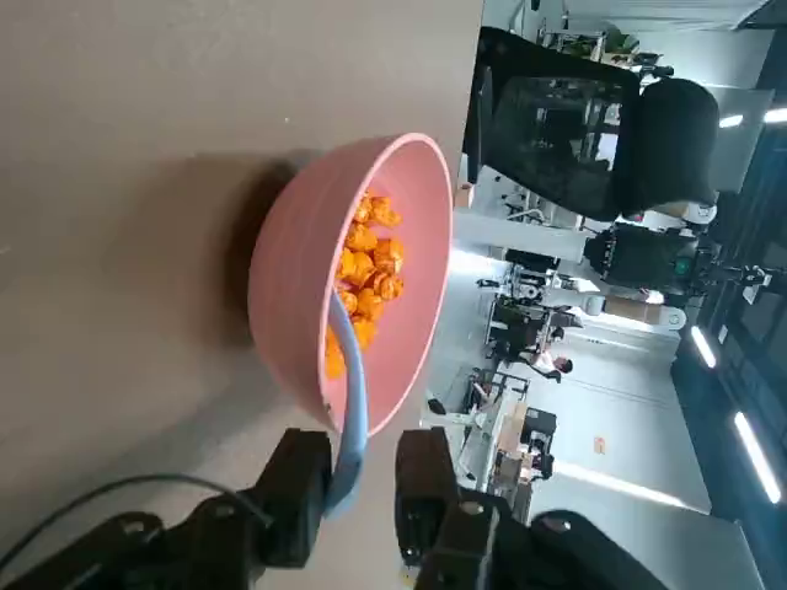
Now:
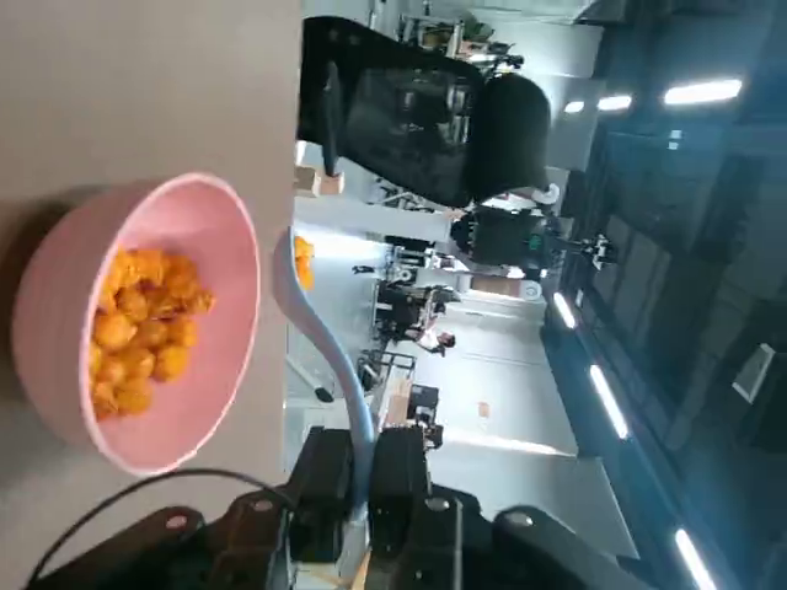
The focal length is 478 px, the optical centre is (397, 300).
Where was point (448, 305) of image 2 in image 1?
[567, 330]
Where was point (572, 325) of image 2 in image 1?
[712, 364]
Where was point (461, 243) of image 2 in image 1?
[595, 263]
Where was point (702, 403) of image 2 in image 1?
out of view
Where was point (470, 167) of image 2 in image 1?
[620, 178]
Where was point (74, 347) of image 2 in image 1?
[318, 288]
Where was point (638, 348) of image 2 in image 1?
out of view
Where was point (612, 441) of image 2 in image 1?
[759, 505]
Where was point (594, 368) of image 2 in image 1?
[739, 416]
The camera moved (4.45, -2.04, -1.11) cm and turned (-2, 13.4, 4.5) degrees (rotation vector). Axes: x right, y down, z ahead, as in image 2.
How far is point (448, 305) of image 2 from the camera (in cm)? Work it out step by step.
Match in image 1: (567, 330)
Lens distortion: small
Without the rotation = (567, 330) rotated by (2, -13.4, -4.5) degrees = (450, 304)
Disparity in x = 450 − 448 = 2 px, too small to triangulate
Depth ≈ 819.9 cm
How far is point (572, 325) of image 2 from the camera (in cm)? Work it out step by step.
Match in image 1: (712, 364)
Lens distortion: small
Without the rotation = (712, 364) rotated by (2, -13.4, -4.5) degrees = (573, 323)
Disparity in y = 323 − 325 = -2 px, too small to triangulate
Depth ≈ 705.7 cm
